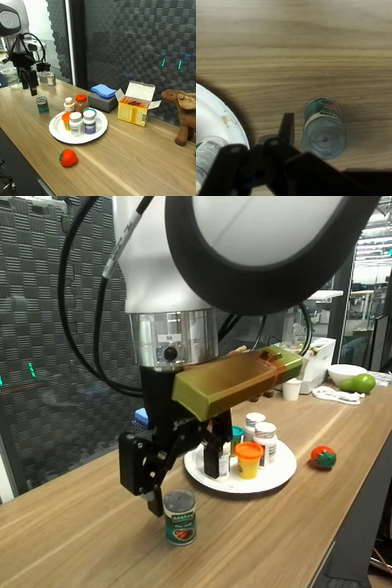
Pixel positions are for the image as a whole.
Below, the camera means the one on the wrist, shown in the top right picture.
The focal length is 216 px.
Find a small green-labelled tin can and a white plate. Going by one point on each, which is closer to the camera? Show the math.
Small green-labelled tin can: pixel (325, 131), depth ≈ 20.5 cm
White plate: pixel (204, 102), depth ≈ 25.8 cm
Compare the depths: 20.5 < 25.8
Closer: small green-labelled tin can
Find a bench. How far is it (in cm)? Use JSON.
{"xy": [358, 43], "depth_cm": 24.4}
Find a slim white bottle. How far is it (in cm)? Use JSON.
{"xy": [198, 160], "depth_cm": 22.5}
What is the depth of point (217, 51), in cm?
24.7
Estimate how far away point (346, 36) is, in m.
0.242
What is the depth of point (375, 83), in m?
0.258
